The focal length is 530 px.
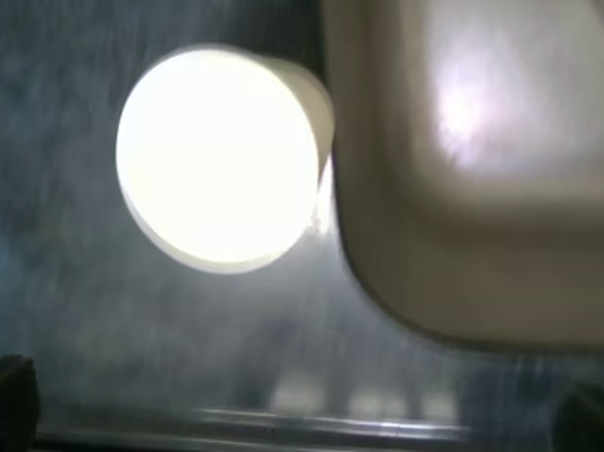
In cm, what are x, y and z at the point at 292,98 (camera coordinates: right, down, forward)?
(-0.3, -4.0, 16.5)

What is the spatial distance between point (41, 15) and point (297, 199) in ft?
0.637

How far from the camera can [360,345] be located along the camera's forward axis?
298 millimetres

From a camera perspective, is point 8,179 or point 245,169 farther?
point 8,179

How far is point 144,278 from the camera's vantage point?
1.032 ft

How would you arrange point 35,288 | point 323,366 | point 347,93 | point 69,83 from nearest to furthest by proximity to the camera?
point 347,93, point 69,83, point 323,366, point 35,288

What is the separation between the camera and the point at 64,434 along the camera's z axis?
1.233 feet

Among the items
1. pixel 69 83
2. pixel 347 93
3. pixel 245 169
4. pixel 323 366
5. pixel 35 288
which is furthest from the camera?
pixel 35 288

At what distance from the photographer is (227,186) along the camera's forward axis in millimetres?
179

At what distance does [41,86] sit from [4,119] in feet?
0.111

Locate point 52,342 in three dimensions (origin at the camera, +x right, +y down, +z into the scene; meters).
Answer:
(-0.163, 0.076, 0.348)

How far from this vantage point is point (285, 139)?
16.9cm

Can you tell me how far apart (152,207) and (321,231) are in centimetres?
11.3

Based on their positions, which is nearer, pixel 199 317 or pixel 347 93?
pixel 347 93

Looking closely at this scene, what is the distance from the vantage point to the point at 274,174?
0.173 meters

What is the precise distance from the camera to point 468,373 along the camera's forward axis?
0.290m

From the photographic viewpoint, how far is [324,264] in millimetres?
285

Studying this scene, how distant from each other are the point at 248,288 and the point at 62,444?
20.0 centimetres

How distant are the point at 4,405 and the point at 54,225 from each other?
0.255m

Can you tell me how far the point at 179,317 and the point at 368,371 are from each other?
115 mm

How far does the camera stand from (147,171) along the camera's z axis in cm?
18.2

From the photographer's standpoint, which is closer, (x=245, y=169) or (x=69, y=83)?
(x=245, y=169)

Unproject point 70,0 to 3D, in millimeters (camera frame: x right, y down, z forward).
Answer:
(-118, -115, 265)
